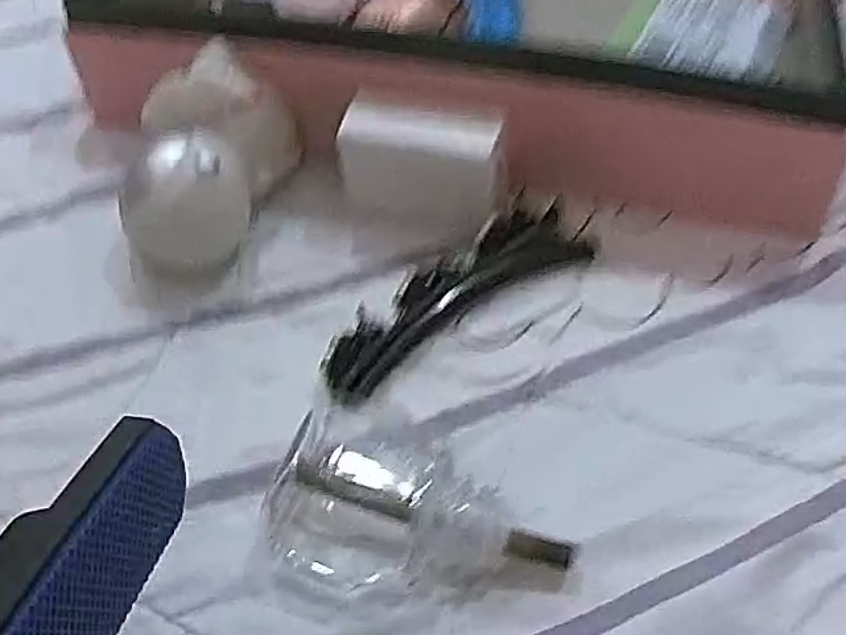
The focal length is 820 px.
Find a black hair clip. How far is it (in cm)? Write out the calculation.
Pixel: (449, 299)
Opposite edges: (322, 376), (563, 228)
Size in the image = √((563 − 322)² + (376 − 228)²) = 283 px
Physical size ≈ 8.5 cm
Distance from the camera = focal length × physical size / size in the image = 820 × 8.5 / 283 = 24.6 cm
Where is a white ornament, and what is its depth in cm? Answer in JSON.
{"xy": [225, 100], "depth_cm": 24.1}
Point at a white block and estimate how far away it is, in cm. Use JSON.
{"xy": [419, 147], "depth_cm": 23.9}
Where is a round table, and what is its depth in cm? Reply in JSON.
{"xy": [733, 483], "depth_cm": 19.5}
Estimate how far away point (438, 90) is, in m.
0.247
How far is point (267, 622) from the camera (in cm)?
16.7
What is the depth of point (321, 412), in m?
0.210
